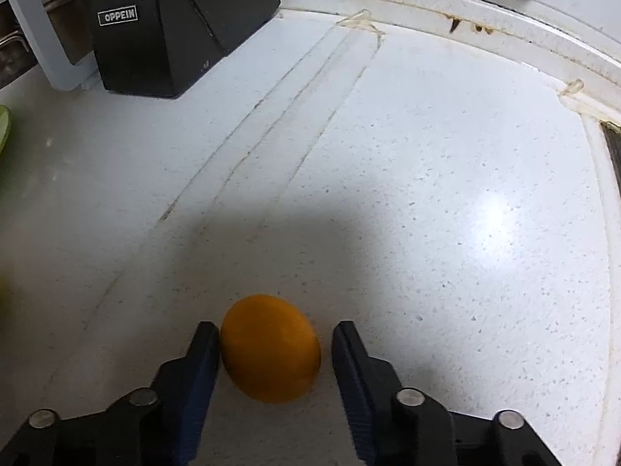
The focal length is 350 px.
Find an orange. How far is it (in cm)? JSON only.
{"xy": [269, 344], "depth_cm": 10.2}
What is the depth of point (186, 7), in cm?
19.6
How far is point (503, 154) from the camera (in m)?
0.17
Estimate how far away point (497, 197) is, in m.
0.16
